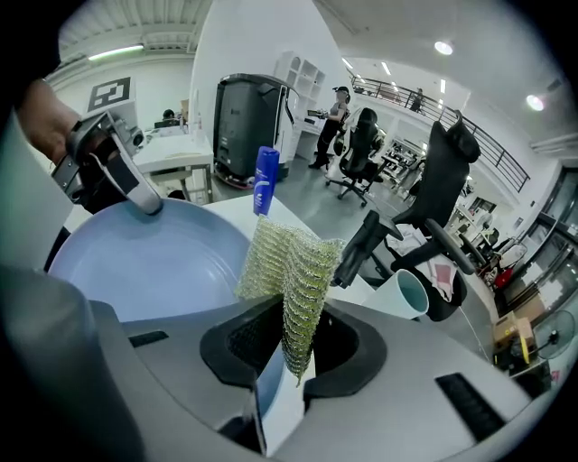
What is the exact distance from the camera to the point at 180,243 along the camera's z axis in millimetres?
135

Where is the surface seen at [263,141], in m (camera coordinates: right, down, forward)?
(-0.295, -0.813, 1.103)

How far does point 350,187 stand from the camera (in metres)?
1.823

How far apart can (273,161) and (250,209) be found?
0.550 feet

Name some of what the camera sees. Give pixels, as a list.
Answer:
- scrubber (290,270)
- plate (150,262)

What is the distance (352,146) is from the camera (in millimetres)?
1432

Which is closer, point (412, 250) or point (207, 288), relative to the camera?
point (207, 288)

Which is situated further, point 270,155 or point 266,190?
point 266,190

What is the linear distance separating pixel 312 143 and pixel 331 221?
6.291 ft

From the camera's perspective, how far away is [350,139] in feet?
4.789

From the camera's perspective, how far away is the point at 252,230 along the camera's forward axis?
1.144 feet

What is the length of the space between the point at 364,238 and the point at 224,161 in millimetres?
1468

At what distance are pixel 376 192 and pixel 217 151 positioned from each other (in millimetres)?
2647

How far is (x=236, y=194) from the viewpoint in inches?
49.13

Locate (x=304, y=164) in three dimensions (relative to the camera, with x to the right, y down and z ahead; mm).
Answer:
(169, -1193, 2345)

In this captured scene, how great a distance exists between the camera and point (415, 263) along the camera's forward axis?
41.9 centimetres

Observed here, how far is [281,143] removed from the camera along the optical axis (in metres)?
1.261

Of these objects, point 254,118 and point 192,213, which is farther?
point 254,118
